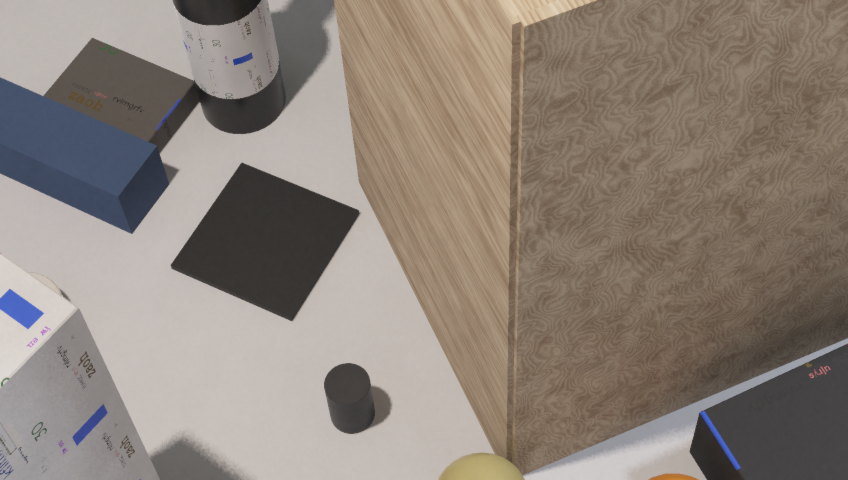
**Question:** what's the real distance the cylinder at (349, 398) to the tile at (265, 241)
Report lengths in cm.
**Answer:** It's about 15.2 cm.

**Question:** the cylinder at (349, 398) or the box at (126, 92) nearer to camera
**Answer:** The closer one is the cylinder.

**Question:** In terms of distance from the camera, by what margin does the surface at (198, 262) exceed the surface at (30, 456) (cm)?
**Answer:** Approximately 29.1 cm.

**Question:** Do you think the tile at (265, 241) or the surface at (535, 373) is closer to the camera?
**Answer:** It looks like the surface at (535, 373) is nearer.

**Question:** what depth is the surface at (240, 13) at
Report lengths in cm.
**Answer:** The camera is 94.4 cm from the surface at (240, 13).

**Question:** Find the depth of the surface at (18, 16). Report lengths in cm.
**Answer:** I'd estimate 111.1 cm.

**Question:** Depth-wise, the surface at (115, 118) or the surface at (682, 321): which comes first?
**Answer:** The surface at (682, 321).

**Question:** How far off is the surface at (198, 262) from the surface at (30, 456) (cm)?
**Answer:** They're about 30.5 cm apart.

